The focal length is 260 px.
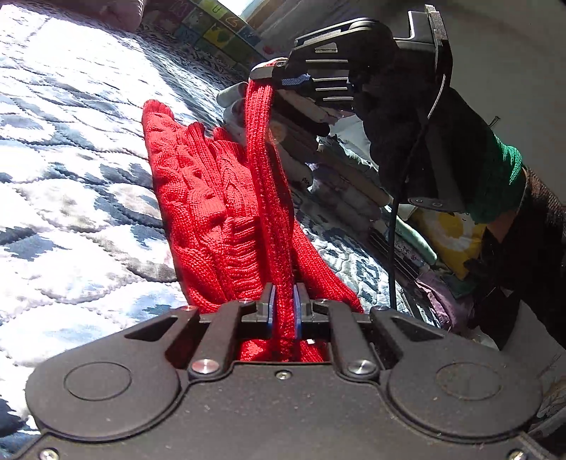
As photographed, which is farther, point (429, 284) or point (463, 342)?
point (429, 284)

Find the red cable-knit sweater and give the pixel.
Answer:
(212, 205)

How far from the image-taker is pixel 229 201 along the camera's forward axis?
0.244 metres

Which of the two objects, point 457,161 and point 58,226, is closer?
point 58,226

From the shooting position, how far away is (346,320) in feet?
0.292

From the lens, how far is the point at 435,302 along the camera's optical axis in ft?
2.476

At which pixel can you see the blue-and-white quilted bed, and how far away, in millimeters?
[71,177], 138 millimeters

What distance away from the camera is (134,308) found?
12.0 cm

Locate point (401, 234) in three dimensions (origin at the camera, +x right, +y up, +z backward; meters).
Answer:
(0.307, -0.016, -0.645)

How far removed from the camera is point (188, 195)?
0.202 m

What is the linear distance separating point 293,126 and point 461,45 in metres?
1.838

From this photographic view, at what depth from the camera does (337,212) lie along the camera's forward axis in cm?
68.6

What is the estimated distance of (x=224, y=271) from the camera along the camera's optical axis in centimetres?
17.4

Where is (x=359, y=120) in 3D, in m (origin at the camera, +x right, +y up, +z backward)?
(0.382, 0.546, -1.227)

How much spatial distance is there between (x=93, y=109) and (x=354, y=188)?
2.005 feet

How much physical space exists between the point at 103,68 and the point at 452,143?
507 millimetres

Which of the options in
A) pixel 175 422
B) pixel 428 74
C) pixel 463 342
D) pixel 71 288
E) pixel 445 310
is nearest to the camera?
pixel 175 422

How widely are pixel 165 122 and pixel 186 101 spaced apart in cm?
26.1

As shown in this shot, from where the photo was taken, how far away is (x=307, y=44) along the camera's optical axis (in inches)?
7.35
